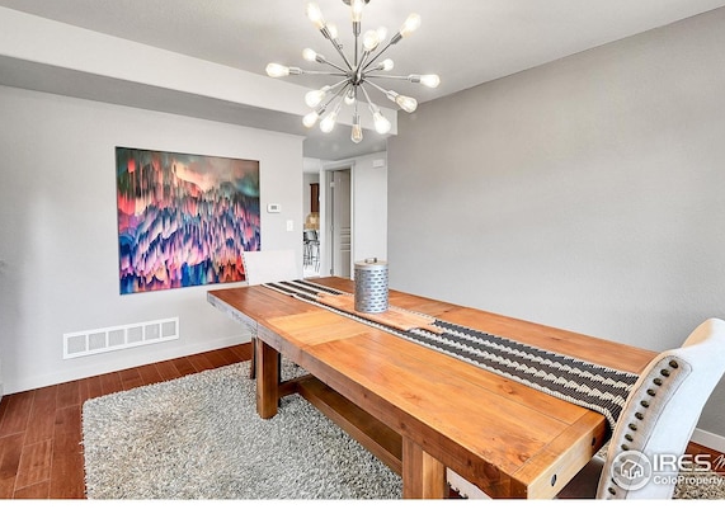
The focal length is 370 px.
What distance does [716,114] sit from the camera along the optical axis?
196 centimetres

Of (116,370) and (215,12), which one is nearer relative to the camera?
(215,12)

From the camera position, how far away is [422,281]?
3606 millimetres

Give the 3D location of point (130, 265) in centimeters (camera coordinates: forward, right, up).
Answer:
(298, -188, -9)

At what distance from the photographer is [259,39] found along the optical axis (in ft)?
7.56

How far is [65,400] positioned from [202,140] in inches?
86.7

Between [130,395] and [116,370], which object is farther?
[116,370]

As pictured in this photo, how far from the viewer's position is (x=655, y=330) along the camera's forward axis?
2.22 meters

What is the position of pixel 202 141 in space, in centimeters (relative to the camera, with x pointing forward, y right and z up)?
(324, -142, 101)

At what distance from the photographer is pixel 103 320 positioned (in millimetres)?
2901

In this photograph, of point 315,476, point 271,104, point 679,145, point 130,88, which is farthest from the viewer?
point 271,104

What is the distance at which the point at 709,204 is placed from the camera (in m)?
2.01

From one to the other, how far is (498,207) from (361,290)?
170 cm

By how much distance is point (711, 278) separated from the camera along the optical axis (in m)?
2.01

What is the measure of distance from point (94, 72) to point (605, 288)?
3509 millimetres

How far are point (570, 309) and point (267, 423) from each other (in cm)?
213

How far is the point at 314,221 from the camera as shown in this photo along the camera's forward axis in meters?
8.65

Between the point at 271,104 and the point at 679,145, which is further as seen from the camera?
the point at 271,104

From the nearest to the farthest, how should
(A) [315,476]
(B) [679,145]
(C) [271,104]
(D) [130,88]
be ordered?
(A) [315,476] → (B) [679,145] → (D) [130,88] → (C) [271,104]

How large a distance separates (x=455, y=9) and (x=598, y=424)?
2.05 meters

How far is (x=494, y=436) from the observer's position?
0.83 metres

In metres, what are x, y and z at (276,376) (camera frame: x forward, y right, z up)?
(2.23, -0.52, -0.72)

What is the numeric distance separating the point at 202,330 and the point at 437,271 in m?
2.23
